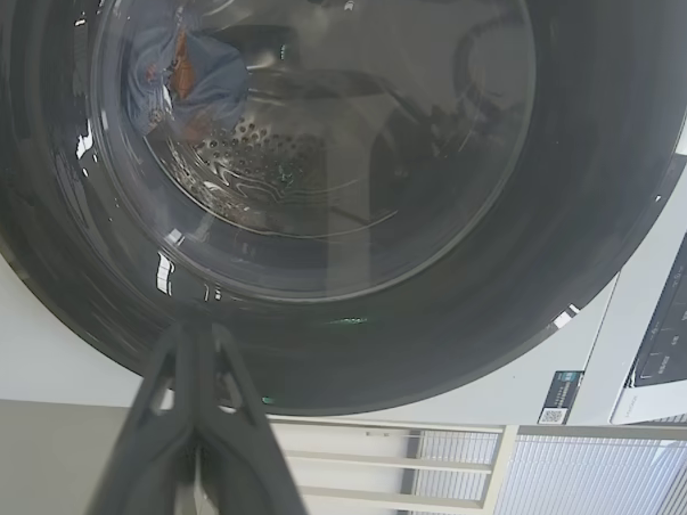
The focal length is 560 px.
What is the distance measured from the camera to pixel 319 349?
43.2 centimetres

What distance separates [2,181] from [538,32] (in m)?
0.335

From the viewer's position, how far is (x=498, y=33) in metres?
0.339

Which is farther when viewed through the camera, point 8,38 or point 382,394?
point 382,394

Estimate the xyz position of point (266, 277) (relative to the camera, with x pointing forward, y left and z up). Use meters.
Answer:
(0.445, 0.061, -0.017)

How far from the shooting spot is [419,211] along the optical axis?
1.334 ft

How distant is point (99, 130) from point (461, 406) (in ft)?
1.236

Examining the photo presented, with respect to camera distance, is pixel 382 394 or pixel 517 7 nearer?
pixel 517 7

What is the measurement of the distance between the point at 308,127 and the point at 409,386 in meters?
0.205

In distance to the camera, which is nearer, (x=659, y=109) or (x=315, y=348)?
(x=659, y=109)

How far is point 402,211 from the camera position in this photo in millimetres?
409

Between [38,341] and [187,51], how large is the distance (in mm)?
294

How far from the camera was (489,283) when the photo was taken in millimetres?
412

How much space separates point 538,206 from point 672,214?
10.1 centimetres

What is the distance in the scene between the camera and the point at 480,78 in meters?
0.356

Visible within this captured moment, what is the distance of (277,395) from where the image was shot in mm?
437

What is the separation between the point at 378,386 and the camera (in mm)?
438

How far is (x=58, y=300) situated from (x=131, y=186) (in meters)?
0.101

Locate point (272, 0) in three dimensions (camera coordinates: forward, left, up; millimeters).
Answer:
(355, 44, 167)

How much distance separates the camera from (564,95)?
1.127ft

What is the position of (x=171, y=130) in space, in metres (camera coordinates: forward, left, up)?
(0.394, 0.125, 0.094)
